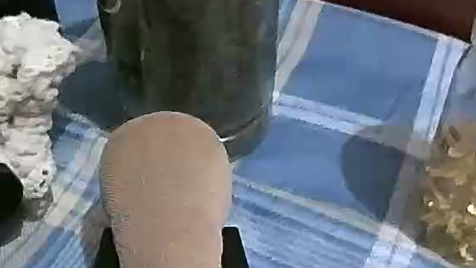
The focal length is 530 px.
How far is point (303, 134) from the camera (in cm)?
18.6
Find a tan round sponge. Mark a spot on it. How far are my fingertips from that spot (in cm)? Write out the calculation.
Where the fingertips would meet: pixel (170, 256), depth ≈ 12.9 cm
Tan round sponge: pixel (163, 168), depth ≈ 11.1 cm
Ahead = object depth - fingertip depth = 11.1 - 12.9 = -1.8 cm
Right of the fingertips ≈ -0.2 cm
Down from the fingertips ≈ -2.4 cm
Total distance = sqrt(ahead^2 + right^2 + down^2) = sqrt((-1.8)^2 + (-0.2)^2 + (-2.4)^2) = 3.0 cm
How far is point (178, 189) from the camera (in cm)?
10.7
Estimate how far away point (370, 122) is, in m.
0.19
